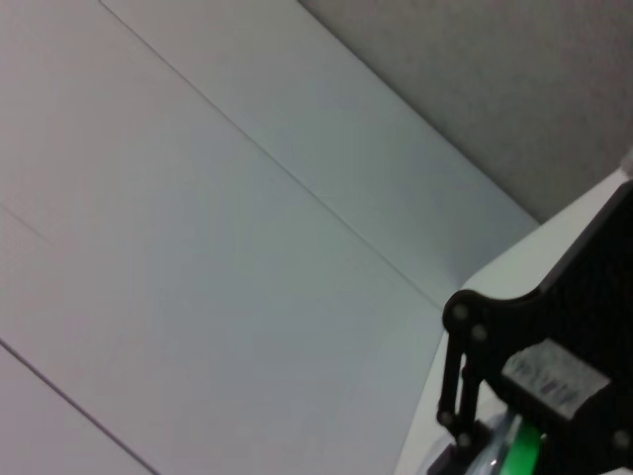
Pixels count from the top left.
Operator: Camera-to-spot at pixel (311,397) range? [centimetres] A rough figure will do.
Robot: Approximately 53 centimetres.
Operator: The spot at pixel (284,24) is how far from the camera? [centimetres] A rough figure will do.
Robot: That's 83 centimetres.
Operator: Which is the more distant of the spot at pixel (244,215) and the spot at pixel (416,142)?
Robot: That would be the spot at pixel (416,142).
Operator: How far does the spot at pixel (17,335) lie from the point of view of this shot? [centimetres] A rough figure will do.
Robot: It's about 42 centimetres away.
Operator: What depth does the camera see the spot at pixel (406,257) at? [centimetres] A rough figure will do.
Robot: Somewhere near 72 centimetres.
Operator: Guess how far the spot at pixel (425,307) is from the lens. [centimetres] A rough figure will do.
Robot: Somewhere near 69 centimetres.
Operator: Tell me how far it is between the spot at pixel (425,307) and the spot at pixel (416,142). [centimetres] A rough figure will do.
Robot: Approximately 29 centimetres.
